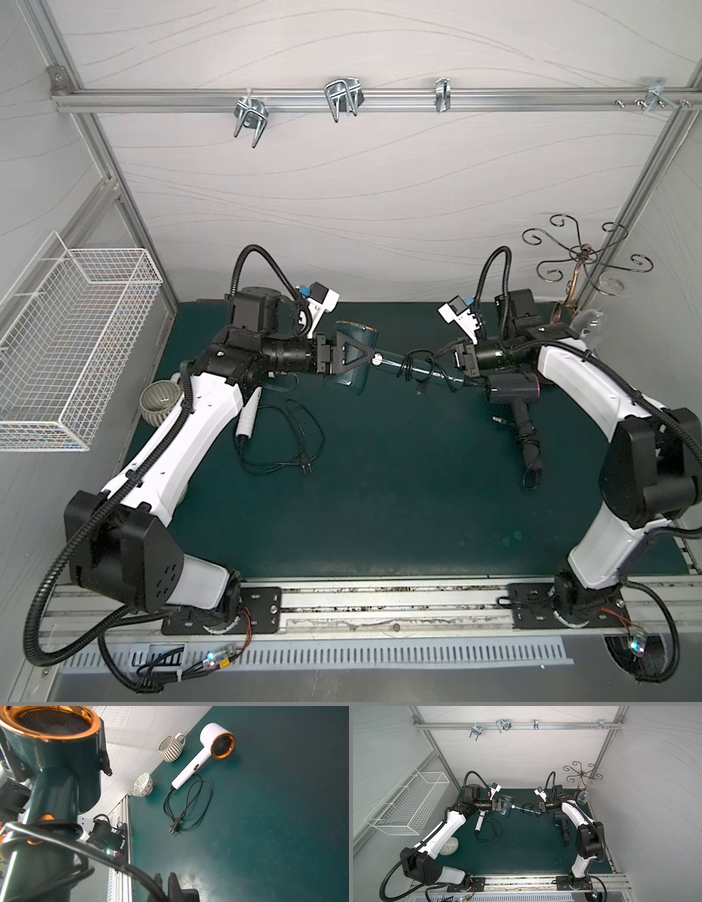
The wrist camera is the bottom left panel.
For a 13 in opening, is the striped mug at (x=172, y=747) narrow enough? True or false? true
